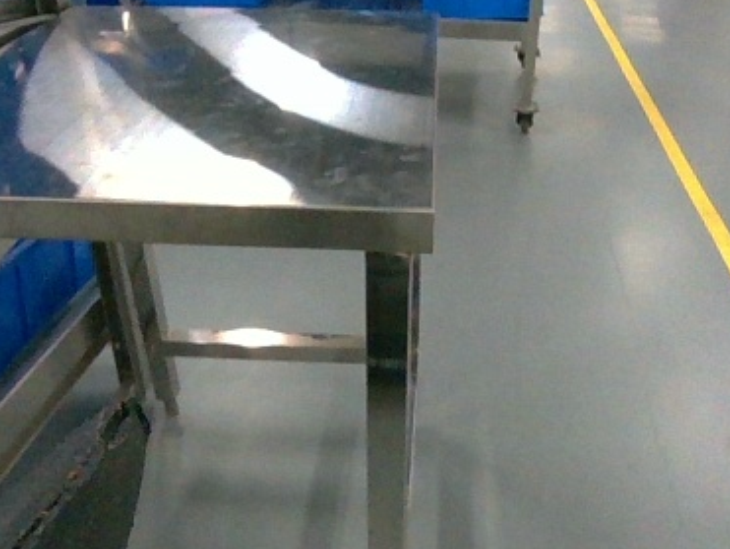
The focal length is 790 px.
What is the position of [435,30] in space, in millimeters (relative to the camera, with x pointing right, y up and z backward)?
(94, 327, -1047)

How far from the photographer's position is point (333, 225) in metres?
0.61

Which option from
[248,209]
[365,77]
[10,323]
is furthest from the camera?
[10,323]

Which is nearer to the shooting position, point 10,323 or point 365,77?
point 365,77

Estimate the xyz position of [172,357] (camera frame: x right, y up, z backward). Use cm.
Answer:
(-35.9, -15.4, -148.5)

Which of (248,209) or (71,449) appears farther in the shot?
(248,209)

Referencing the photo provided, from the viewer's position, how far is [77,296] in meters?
1.47

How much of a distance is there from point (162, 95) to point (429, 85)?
0.28 meters

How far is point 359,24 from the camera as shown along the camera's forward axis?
109.1 centimetres

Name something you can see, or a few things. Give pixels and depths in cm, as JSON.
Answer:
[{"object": "steel four-legged table", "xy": [142, 199], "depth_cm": 62.5}]

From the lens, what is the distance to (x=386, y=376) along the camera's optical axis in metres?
0.70

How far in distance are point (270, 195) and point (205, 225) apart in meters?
0.06

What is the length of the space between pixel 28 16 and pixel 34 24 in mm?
65

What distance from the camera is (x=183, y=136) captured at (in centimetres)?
73.9

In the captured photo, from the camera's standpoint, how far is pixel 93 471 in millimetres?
85

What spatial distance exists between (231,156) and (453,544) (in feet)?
2.80

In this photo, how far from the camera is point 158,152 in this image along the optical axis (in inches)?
28.01

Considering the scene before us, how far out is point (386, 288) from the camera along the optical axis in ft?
2.14
